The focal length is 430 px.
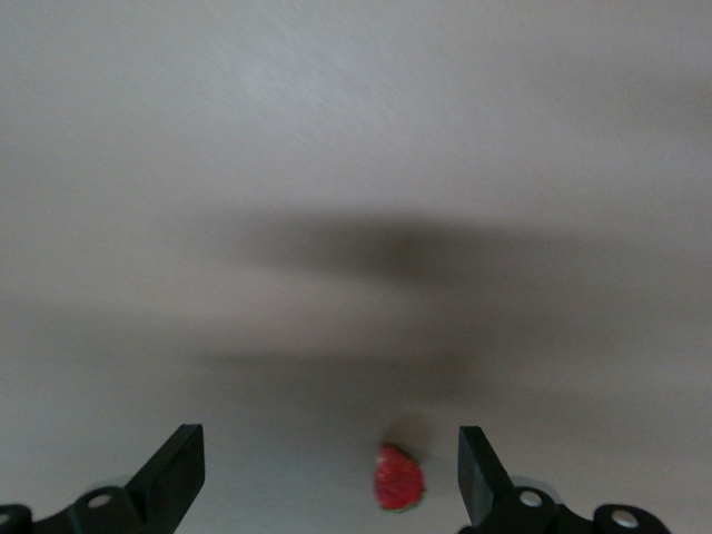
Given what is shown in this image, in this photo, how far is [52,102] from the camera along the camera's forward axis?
0.21 meters

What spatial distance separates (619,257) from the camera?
0.773 ft

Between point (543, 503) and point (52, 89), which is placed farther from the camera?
point (52, 89)

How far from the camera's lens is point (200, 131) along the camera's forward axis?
0.22m

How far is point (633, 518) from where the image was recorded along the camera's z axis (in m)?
0.09

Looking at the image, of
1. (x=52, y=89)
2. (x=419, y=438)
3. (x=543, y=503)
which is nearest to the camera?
(x=543, y=503)

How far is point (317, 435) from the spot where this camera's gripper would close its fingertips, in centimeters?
10.7

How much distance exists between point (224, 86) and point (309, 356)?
0.15m

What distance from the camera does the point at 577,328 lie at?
0.807ft

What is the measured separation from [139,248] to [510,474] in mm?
259

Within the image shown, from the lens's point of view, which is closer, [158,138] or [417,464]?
[158,138]

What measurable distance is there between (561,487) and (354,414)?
0.14 m

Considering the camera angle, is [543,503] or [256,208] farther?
[256,208]

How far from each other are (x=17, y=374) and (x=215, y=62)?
8.40 inches

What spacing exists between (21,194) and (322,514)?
0.843 feet

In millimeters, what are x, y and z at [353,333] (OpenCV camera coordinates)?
(-4, 35, 246)

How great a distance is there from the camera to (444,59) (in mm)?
210

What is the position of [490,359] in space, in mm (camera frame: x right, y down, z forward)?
(76, 51, 251)

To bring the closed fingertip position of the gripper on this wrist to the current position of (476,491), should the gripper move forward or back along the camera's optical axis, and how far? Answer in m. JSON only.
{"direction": "back", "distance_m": 0.039}

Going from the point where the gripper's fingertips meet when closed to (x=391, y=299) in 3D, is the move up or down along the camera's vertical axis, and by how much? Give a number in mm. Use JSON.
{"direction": "up", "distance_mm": 47}

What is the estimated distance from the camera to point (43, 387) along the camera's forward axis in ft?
0.83

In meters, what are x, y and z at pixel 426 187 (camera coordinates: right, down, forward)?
(0.035, -0.044, 0.226)

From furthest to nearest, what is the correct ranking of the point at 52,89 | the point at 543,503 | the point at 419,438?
the point at 419,438 > the point at 52,89 > the point at 543,503

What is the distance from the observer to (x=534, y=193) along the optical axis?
22.6cm

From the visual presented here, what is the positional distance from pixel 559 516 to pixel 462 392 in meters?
0.16

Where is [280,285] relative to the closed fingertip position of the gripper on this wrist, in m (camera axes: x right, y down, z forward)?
(-0.033, -0.055, 0.075)

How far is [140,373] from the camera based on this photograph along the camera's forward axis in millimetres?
252
